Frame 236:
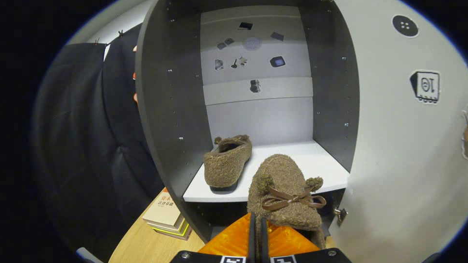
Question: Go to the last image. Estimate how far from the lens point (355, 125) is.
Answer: ~223 mm

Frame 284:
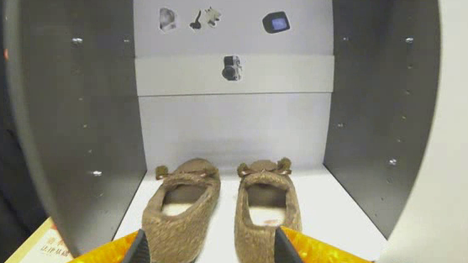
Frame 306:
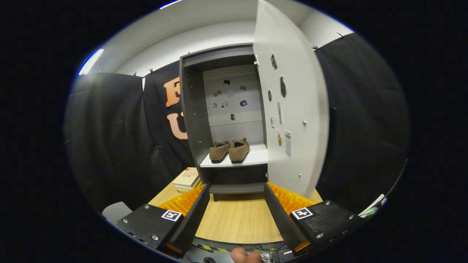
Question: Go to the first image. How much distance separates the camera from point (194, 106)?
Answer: ~403 mm

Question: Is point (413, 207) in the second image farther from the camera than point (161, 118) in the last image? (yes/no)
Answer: No

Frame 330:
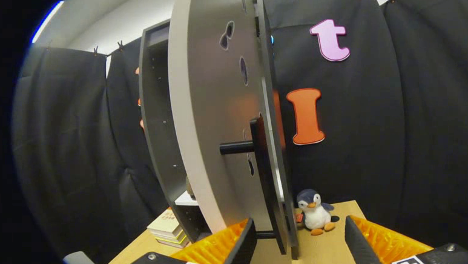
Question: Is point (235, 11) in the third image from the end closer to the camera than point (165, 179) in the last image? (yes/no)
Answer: Yes

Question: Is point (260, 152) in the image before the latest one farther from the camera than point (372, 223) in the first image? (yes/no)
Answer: Yes

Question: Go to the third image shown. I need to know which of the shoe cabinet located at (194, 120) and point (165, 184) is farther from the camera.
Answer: Point (165, 184)

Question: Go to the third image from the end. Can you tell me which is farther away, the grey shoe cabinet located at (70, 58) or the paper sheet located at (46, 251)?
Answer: The paper sheet

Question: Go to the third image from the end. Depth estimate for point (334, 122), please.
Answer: ~452 mm

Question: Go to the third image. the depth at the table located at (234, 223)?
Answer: ~429 mm

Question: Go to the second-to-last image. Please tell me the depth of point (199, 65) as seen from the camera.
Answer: ~490 mm

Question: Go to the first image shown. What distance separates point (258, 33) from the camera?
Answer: ~416 mm

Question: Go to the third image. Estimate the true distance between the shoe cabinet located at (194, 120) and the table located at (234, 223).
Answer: ~609 mm

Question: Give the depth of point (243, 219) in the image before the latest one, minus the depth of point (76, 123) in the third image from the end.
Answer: 208 mm

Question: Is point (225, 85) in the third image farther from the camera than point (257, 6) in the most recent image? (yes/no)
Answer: Yes

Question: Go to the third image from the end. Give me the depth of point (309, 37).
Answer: ~423 mm

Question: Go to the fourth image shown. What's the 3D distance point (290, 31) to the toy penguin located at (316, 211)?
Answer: ~954 mm

